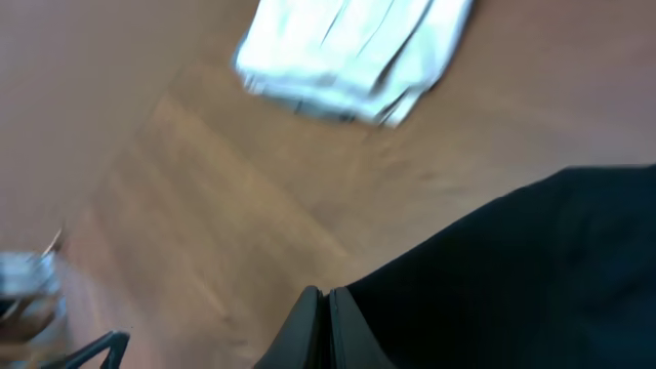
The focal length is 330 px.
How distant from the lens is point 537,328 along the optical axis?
0.236 m

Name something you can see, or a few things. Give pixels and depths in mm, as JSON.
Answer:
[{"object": "black T-shirt", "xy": [532, 277], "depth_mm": 242}]

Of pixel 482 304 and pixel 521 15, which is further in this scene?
pixel 521 15

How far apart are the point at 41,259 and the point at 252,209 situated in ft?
1.927

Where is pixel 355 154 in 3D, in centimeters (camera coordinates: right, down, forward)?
(3.6, -3.5, 40.2)

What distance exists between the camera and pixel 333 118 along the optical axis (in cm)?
43.7

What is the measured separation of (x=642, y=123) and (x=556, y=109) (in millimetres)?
61

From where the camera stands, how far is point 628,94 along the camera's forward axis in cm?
28.3

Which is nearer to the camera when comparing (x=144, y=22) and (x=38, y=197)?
(x=144, y=22)

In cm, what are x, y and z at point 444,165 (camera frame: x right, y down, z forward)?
(12.3, -1.8, 34.3)

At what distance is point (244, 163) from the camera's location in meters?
0.493

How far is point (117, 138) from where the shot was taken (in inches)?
27.10

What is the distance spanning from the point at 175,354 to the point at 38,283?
44.4 cm

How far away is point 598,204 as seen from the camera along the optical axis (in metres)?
0.232

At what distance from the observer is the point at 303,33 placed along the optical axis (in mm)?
409

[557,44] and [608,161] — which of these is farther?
[557,44]

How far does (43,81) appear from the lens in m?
0.572

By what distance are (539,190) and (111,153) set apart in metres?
0.760
